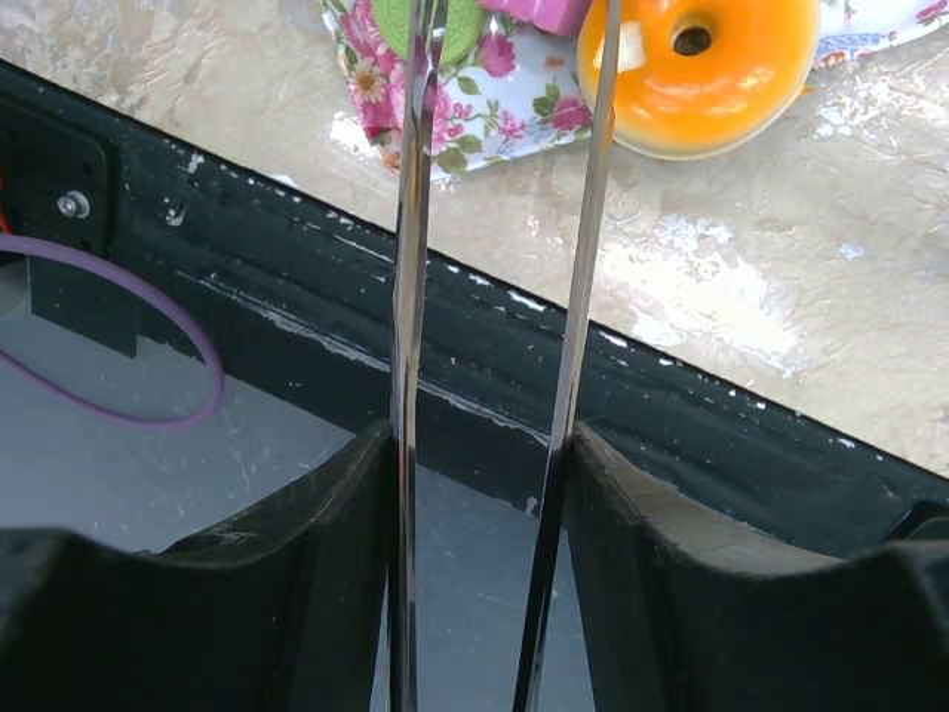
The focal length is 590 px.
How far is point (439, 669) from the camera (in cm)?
38.8
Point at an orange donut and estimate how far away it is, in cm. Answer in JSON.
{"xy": [712, 67], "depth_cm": 17.3}
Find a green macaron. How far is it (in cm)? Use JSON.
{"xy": [460, 22], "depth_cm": 21.2}
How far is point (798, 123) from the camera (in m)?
0.213
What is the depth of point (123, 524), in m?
0.394
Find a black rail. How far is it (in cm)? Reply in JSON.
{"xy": [593, 386], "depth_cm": 27.6}
